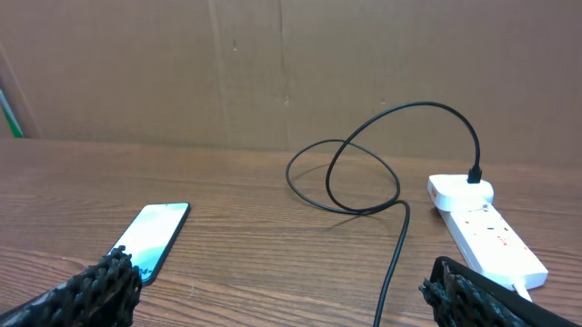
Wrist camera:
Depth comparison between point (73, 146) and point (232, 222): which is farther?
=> point (73, 146)
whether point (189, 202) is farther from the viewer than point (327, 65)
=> No.
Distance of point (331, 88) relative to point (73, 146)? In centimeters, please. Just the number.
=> 67.7
